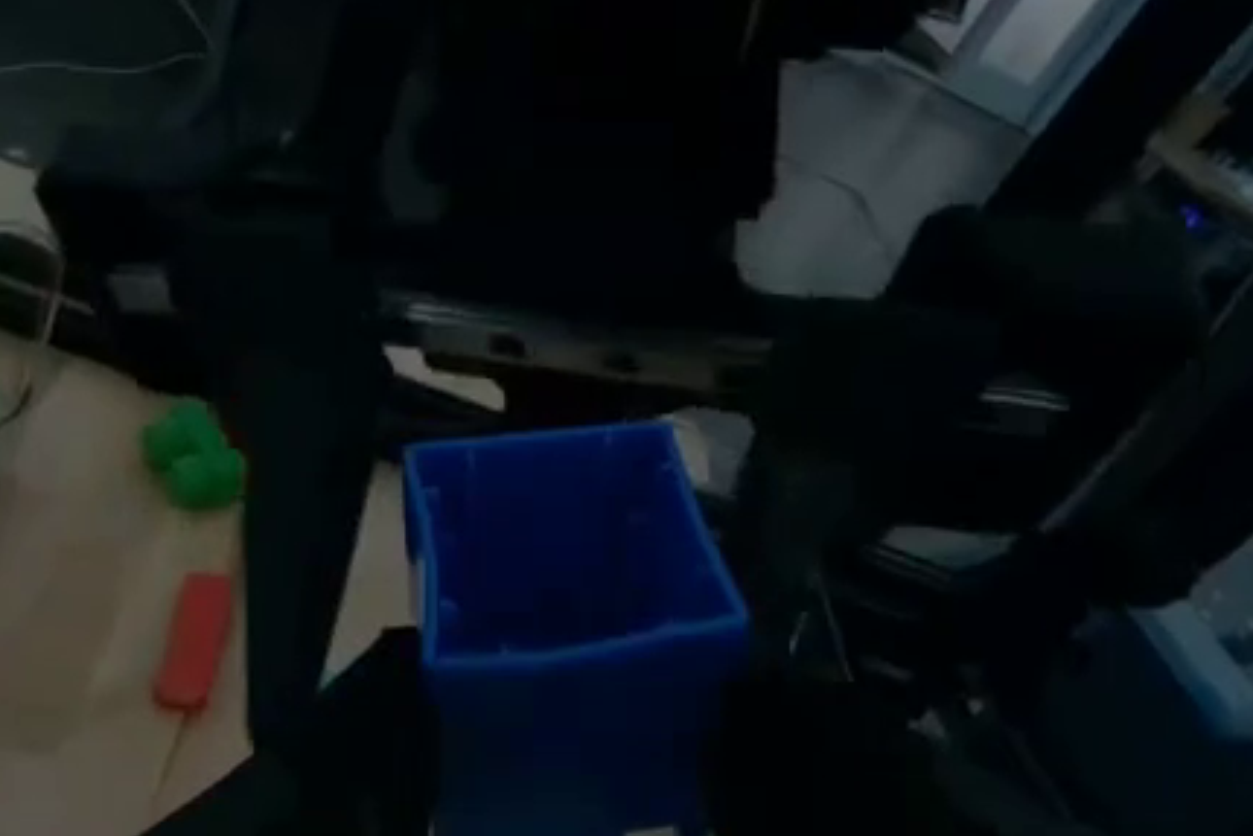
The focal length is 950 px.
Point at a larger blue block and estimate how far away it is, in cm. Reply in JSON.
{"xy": [581, 607], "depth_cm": 11.4}
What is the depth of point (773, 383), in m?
0.146
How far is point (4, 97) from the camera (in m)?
2.332
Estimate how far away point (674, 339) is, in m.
0.163
